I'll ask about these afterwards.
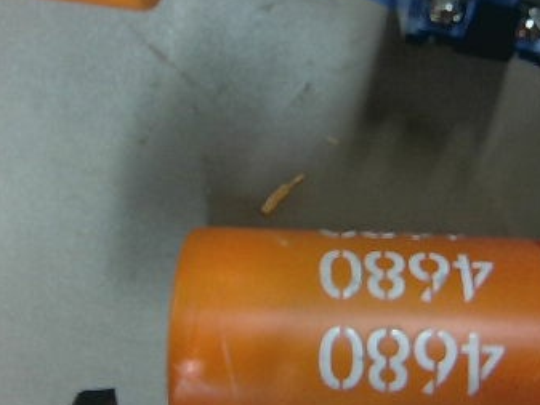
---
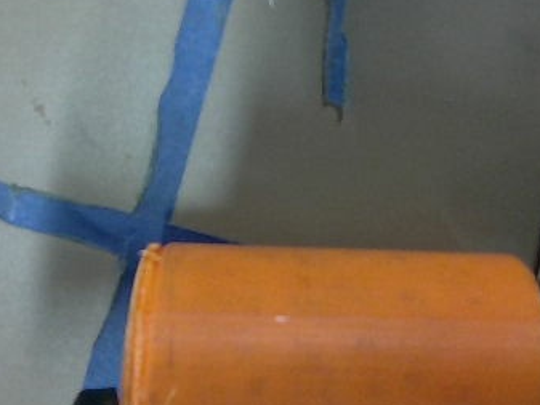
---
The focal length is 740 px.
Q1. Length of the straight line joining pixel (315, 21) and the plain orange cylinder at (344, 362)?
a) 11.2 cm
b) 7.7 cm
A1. b)

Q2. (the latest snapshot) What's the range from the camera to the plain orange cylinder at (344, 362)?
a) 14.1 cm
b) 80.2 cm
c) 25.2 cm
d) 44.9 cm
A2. a)

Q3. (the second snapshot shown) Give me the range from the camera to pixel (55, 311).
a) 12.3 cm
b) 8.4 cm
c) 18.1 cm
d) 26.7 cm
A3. c)

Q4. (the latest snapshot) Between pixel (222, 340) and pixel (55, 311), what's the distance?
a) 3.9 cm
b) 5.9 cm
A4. b)

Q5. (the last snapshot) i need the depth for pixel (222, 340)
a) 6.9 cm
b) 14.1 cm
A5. b)

